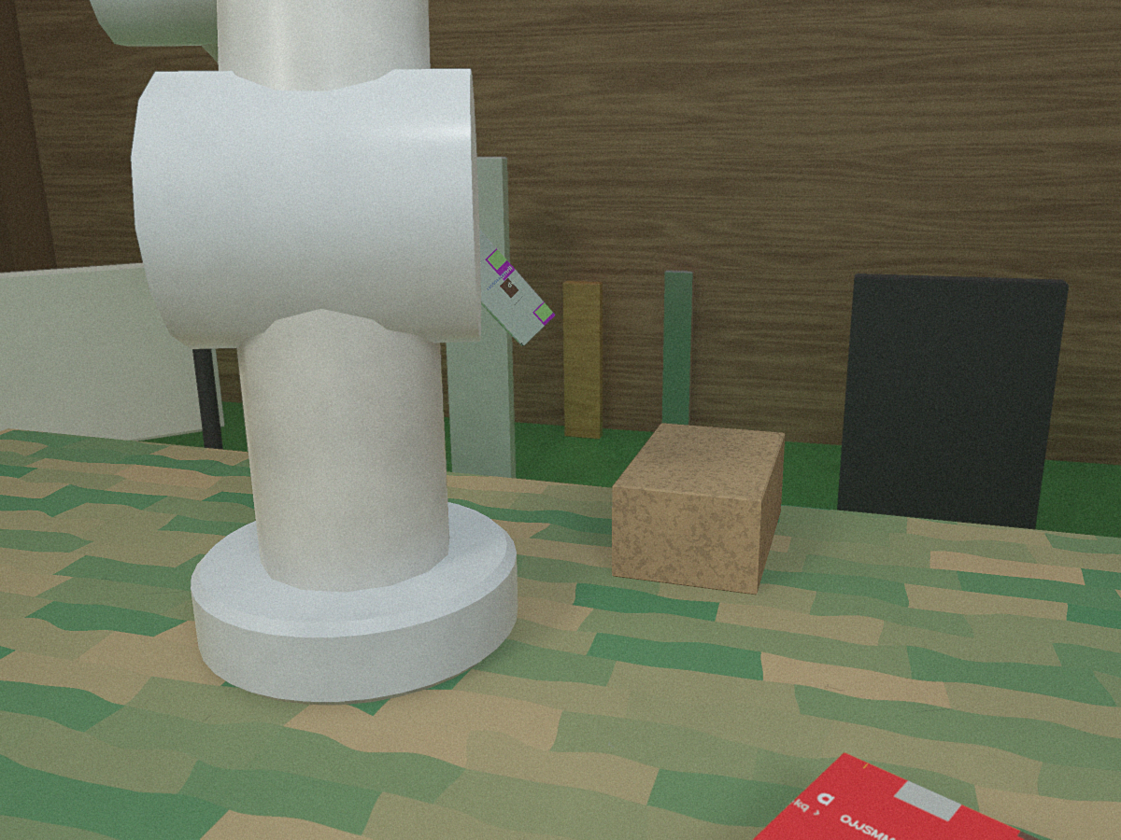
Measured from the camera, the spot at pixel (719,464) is 0.48m away.
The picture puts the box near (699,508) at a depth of 0.45m.
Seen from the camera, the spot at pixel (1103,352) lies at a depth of 2.97m.
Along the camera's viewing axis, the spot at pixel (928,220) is 3.00m out.
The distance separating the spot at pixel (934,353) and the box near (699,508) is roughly 1.88m.
